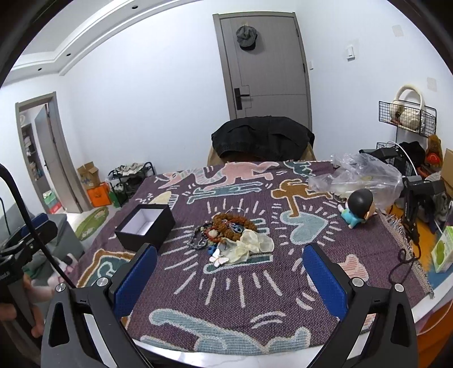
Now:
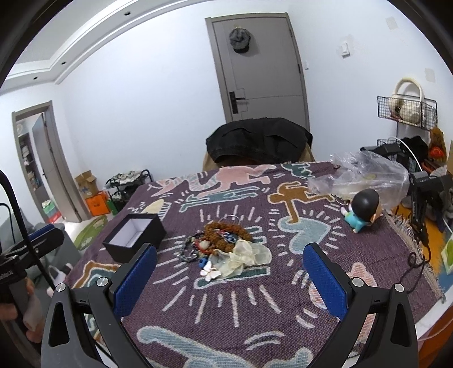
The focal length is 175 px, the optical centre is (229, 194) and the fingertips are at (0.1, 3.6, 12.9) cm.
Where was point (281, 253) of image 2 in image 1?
[283, 243]
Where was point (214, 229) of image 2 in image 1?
[222, 219]
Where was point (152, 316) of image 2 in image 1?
[163, 299]
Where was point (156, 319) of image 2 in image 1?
[168, 302]
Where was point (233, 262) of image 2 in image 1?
[239, 249]
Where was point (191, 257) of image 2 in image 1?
[200, 245]
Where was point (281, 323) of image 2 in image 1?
[282, 304]
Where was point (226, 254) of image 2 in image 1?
[234, 242]
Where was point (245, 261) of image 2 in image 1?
[251, 249]
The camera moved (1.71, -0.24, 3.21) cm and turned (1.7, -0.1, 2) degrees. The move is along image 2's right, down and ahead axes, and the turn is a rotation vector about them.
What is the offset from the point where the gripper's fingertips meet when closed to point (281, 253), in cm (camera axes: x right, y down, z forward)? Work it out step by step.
Match in image 1: (283, 243)
Lens distortion: small
With the camera's turn undone = (283, 243) rotated by (-1.7, 0.1, -2) degrees = (286, 247)
Parallax in y = 247 − 253 = -6 px, too small to triangulate
Depth by eye ≈ 28.6 cm
Right of the camera ≈ 9.2 cm
Down from the camera ≈ 10.4 cm
Offset = (right, down, depth) − fingertips = (9.2, 10.4, 28.6) − (0.1, 3.6, 12.9) = (9.1, 6.8, 15.7) cm
If I closed now, would that point be between the fingertips? no
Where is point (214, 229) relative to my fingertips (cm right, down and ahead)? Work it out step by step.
Match in image 1: (222, 219)
Lens distortion: small
With the camera's turn undone = (222, 219) rotated by (-1.7, 0.1, -2) degrees = (223, 225)
Parallax in x = 223 − 214 = 9 px, too small to triangulate
Depth by eye ≈ 33.2 cm
Right of the camera = (x − centre x) × depth ÷ focal length = (214 − 229) × 33.2 ÷ 175 = -2.8 cm
Down from the camera = (y − centre y) × depth ÷ focal length = (229 − 194) × 33.2 ÷ 175 = 6.6 cm
Offset = (right, down, depth) − fingertips = (-2.8, 6.6, 33.2) − (0.1, 3.6, 12.9) = (-2.9, 3.0, 20.3) cm
If I closed now, would that point be between the fingertips? no
